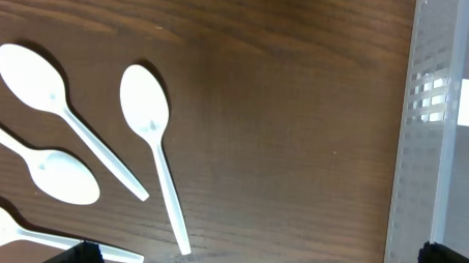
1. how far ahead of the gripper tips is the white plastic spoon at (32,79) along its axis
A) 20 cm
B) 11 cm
A
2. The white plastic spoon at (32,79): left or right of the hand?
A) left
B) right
A
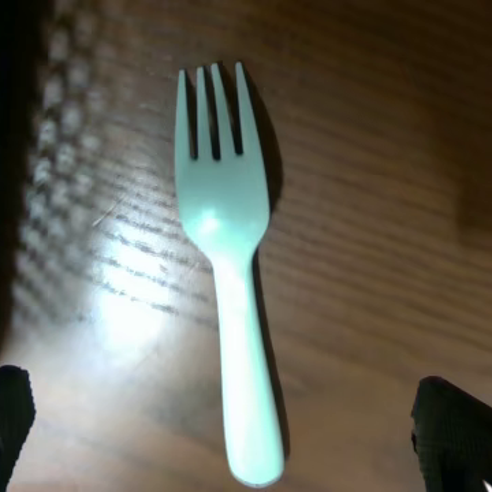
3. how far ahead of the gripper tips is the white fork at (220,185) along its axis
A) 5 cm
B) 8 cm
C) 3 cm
A
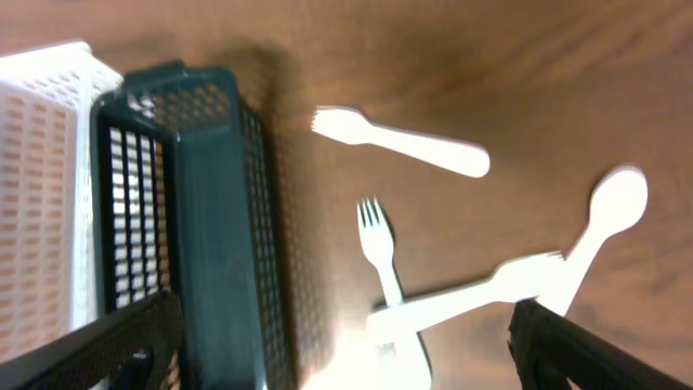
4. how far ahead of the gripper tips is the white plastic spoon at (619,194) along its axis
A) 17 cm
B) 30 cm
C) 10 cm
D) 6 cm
A
